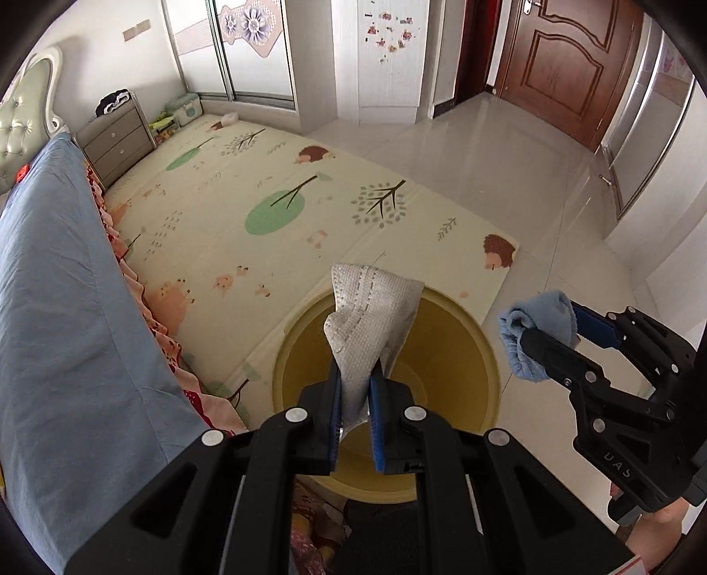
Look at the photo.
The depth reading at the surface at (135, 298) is 50.0 cm.
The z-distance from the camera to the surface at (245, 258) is 71.6 cm.
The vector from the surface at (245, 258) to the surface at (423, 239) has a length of 50.5 cm.
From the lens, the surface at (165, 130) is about 116.9 cm away.
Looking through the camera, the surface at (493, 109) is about 133.0 cm away.
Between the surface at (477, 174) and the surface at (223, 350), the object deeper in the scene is the surface at (477, 174).
